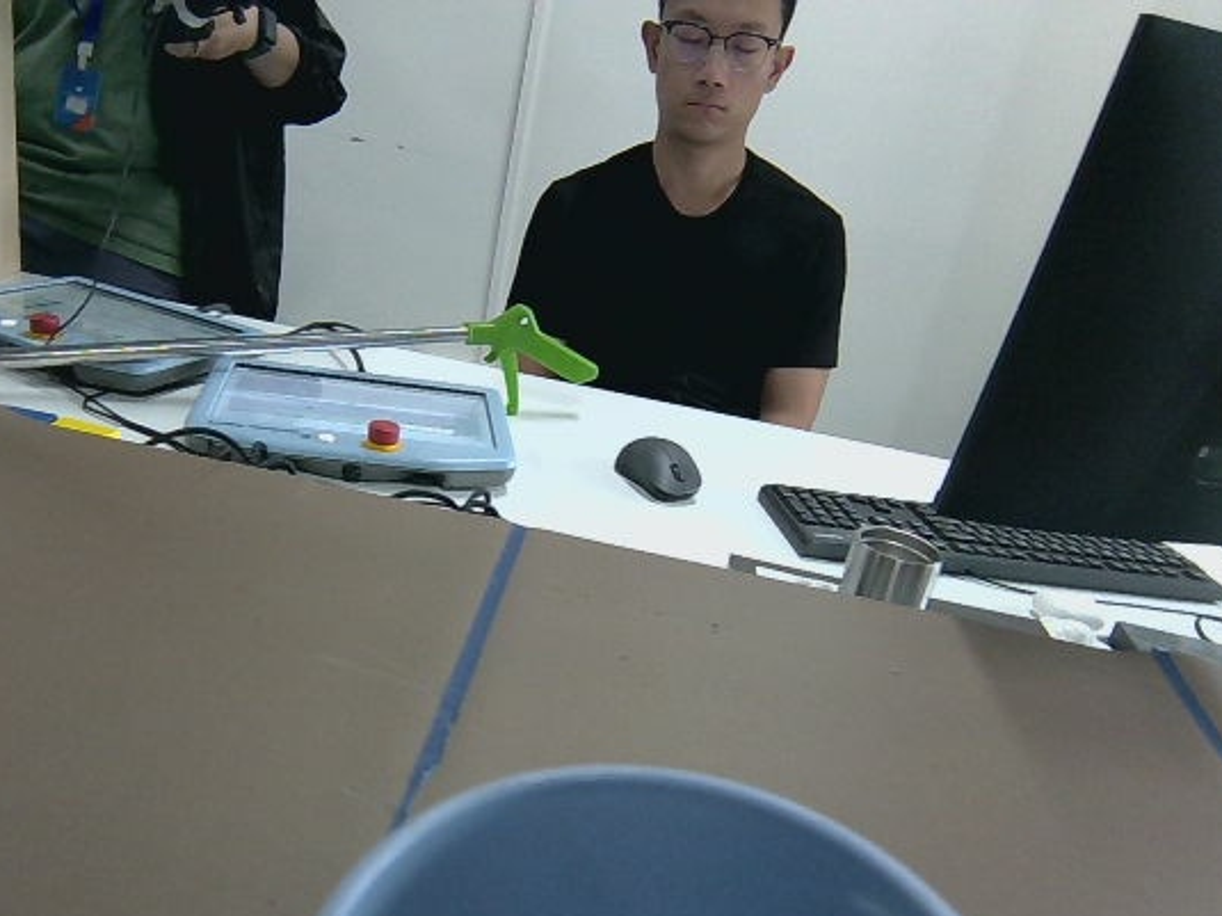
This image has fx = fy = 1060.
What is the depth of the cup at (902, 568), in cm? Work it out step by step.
True size ≈ 5.5 cm
Endpoints: (849, 555), (935, 577)
Apparent size = √((935 − 849)² + (577 − 555)²) = 89 px
Depth = focal length × true size / apparent size = 1060 × 5.5 / 89 = 65.5 cm
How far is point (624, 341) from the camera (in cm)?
149.4
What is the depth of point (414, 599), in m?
0.562
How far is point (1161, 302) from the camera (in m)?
0.646
